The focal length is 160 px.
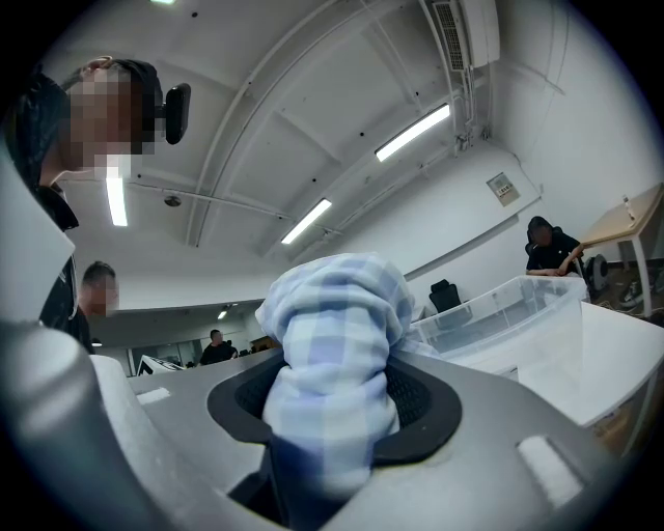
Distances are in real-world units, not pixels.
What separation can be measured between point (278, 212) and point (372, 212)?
2022mm

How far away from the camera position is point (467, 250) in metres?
2.257

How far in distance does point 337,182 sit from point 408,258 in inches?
76.53

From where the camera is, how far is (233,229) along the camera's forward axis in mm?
2832

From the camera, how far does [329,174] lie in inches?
93.52

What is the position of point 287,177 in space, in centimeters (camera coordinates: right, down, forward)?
(-71.3, -148.8, 229.0)

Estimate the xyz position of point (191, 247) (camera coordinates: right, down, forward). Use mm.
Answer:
(-2806, -436, 2500)

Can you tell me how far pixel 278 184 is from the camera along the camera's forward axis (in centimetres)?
233.8

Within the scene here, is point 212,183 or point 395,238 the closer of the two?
point 212,183

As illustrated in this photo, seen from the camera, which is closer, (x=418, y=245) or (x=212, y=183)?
(x=212, y=183)

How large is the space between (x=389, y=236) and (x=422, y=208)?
867mm

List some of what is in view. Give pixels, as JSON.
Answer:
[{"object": "cloth", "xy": [332, 352]}]

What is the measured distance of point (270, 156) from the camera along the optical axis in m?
1.840

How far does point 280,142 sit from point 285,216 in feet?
3.943

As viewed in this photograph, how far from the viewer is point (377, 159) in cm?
230.8

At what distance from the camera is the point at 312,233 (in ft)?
12.310

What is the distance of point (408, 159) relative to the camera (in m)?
2.376

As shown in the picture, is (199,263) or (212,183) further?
(199,263)
